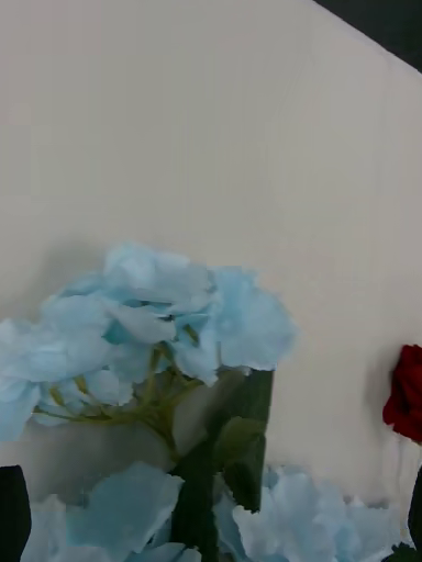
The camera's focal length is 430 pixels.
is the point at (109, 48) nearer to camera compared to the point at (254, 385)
yes
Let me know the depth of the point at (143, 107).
approximately 25.2 cm
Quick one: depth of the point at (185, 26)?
approximately 26.2 cm
